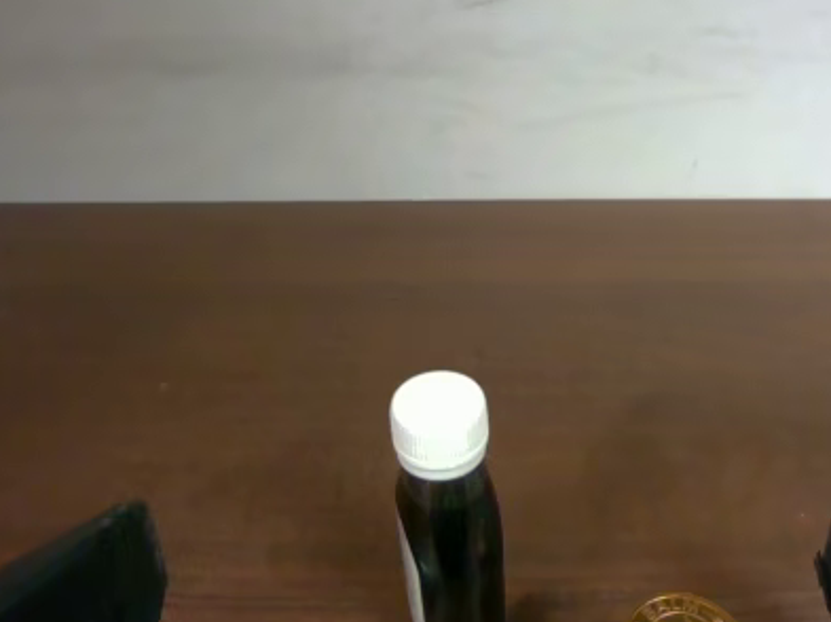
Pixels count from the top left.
**Question:** If we drive the gripper forward 0.18 m, do the fingertips stop short of the point where they'd be even with the dark bottle?
**Answer:** nope

**Question:** What's the sideways direction that gets the gripper in line with the dark bottle?
**Answer:** left

